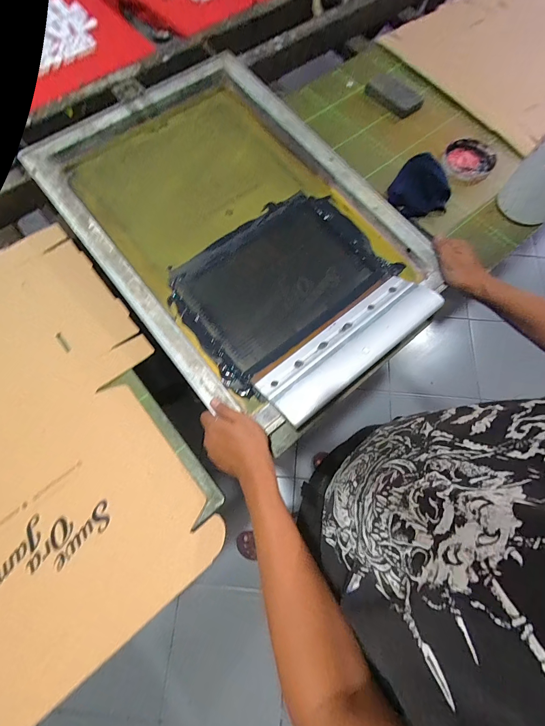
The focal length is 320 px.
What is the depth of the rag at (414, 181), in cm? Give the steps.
Opposite edges: (418, 154), (418, 218)
True size ≈ 12.7 cm
Apparent size = 218 − 154 = 64 px
Depth = focal length × true size / apparent size = 320 × 12.7 / 64 = 63.5 cm
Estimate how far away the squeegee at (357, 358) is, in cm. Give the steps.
Opposite edges: (276, 409), (426, 285)
True size ≈ 30.0 cm
Apparent size = √((426 − 276)² + (409 − 285)²) = 195 px
Depth = focal length × true size / apparent size = 320 × 30.0 / 195 = 49.2 cm
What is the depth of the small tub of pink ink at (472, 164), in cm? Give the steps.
Opposite edges: (441, 159), (497, 159)
True size ≈ 11.7 cm
Apparent size = 497 − 441 = 56 px
Depth = focal length × true size / apparent size = 320 × 11.7 / 56 = 66.9 cm
